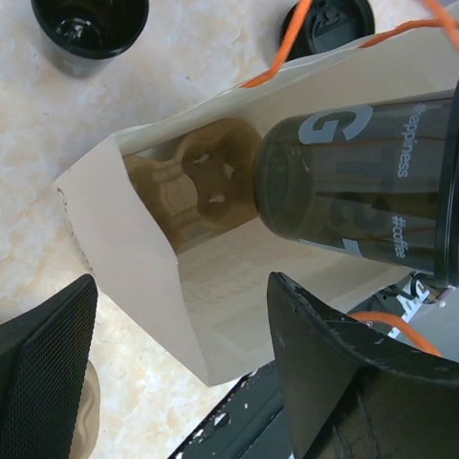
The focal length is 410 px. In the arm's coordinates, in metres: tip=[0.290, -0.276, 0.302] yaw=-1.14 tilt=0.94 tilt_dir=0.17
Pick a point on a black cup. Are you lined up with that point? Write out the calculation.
Black cup: at (92, 28)
Where the gripper would land if lowered vertically: (86, 256)
Error right in the image ~ -0.002 m
Error up in the image ~ 0.218 m
Image right, in the arm's axes = (cos(yaw), sin(yaw)) = (cos(-1.14), sin(-1.14)) = (0.418, -0.909)
Image up, in the arm's axes = (-sin(yaw), cos(yaw)) = (0.909, 0.418)
Move = error right * image right + error up * image up = -0.002 * (0.418, -0.909) + 0.218 * (0.909, 0.418) = (0.197, 0.093) m
Target = tip + move = (0.290, -0.276) + (0.197, 0.093) = (0.487, -0.183) m
Distance to move = sqrt(0.197**2 + 0.093**2) = 0.218 m
Lined up (within 0.02 m)? 0.218 >= 0.02, so no
